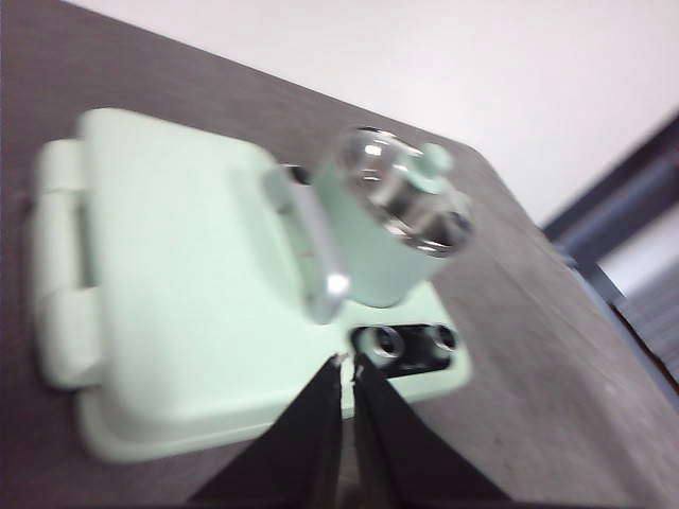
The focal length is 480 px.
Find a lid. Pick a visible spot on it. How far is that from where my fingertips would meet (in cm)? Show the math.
Where the fingertips would meet: pixel (351, 370), depth ≈ 12.3 cm
Lid: pixel (397, 179), depth ≈ 43.2 cm
Ahead = object depth − fingertip depth = 43.2 − 12.3 = 30.9 cm
Right of the fingertips ≈ 4.4 cm
Down from the fingertips ≈ -9.7 cm
Total distance = √(ahead² + right² + down²) = √(30.9² + 4.4² + (-9.7)²) = 32.7 cm
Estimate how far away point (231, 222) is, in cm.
37.0
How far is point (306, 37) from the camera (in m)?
0.75
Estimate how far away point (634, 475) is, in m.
0.63
